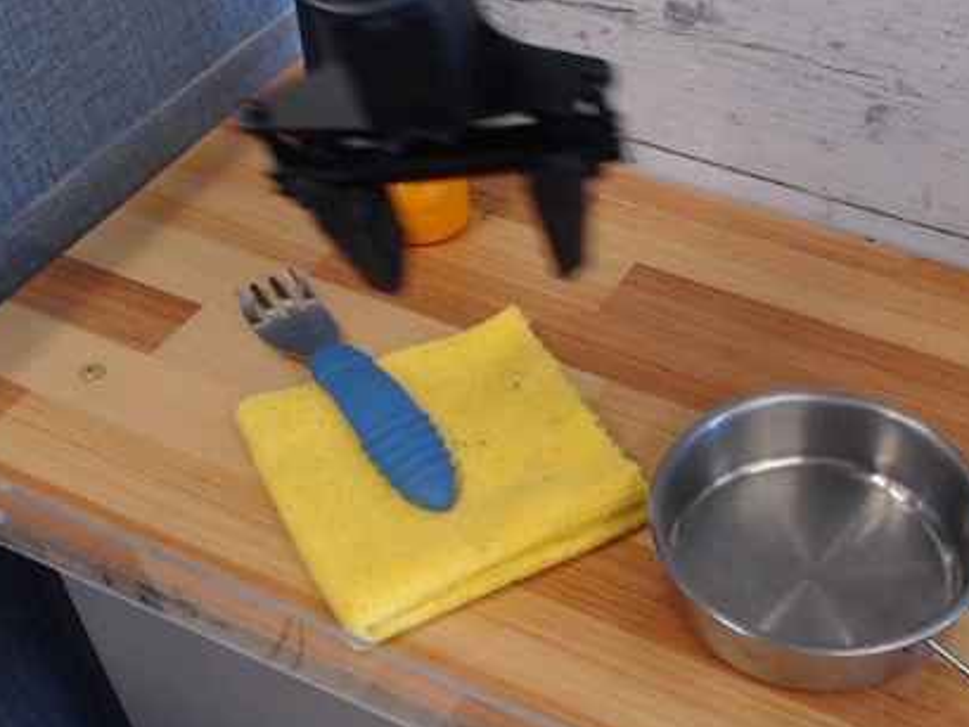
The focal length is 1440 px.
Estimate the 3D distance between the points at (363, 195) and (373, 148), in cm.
1.6
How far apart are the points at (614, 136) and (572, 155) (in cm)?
1.4
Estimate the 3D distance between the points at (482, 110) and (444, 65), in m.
0.018
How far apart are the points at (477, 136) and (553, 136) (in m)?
0.024
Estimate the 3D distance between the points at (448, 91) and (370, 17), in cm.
3.5
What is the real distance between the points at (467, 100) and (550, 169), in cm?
2.9
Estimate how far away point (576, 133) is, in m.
0.387
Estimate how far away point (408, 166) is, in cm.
40.2
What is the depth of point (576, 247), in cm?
41.5
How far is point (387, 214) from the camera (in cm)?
43.1
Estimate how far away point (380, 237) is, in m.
0.423
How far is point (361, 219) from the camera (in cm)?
40.7
